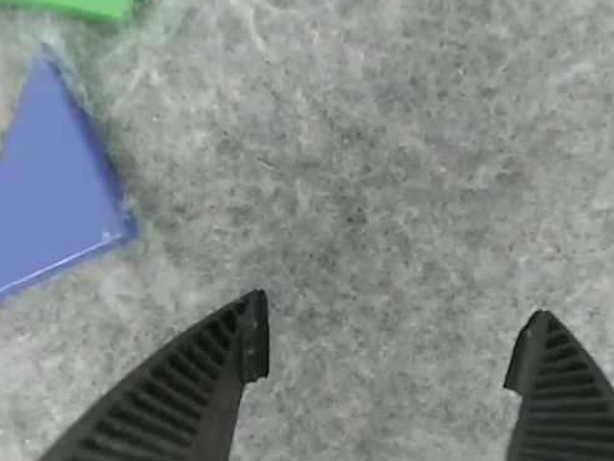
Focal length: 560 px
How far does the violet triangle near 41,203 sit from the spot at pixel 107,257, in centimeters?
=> The straight-line distance between the spot at pixel 107,257 and the violet triangle near 41,203 is 2.0 centimeters.
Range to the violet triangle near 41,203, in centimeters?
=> From where the picture was taken, the violet triangle near 41,203 is about 13.4 centimeters away.
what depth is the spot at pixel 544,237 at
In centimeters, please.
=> From the lens, the spot at pixel 544,237 is about 15.1 centimeters away.
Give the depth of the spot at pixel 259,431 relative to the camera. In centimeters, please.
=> In camera coordinates, the spot at pixel 259,431 has a depth of 14.9 centimeters.
